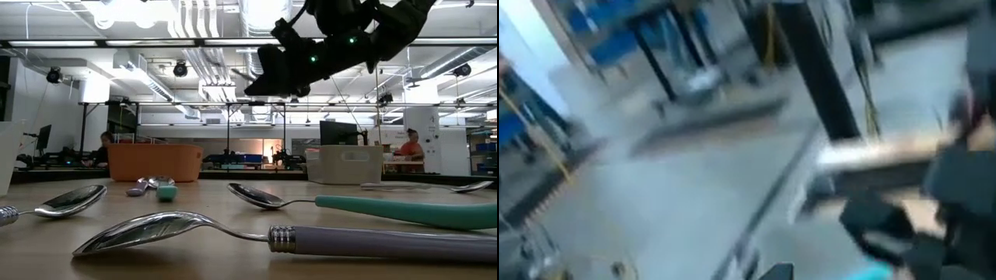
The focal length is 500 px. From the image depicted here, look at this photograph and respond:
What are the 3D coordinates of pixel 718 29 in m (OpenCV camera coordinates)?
(-0.275, -1.126, 5.440)

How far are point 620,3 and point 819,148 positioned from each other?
267.9 cm

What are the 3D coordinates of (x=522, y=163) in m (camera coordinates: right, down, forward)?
(-2.010, 0.236, 4.866)

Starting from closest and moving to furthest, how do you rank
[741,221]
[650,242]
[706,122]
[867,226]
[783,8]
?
[867,226], [783,8], [741,221], [650,242], [706,122]

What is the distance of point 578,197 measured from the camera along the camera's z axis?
13.014 ft

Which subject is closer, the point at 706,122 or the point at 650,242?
the point at 650,242

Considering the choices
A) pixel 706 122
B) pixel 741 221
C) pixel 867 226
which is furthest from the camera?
pixel 706 122

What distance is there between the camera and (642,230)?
3.053 metres

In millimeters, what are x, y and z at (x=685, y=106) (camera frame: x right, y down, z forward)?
(-562, -302, 4961)

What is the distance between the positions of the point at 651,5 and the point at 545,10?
159.9cm

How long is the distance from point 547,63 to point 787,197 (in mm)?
3832

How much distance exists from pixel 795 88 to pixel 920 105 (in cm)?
146.9

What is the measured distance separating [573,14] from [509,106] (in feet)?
5.400

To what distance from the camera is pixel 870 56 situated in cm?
111.3

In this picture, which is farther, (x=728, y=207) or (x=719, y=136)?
(x=719, y=136)

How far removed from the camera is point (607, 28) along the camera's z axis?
5272mm

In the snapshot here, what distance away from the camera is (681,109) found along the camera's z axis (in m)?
4.936

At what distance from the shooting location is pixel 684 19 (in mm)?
4833

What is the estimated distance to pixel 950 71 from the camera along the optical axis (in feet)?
10.253

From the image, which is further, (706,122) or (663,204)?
(706,122)

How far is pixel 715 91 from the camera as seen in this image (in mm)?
4936

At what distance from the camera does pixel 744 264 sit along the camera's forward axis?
0.605 metres

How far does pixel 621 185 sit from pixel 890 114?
6.743 feet
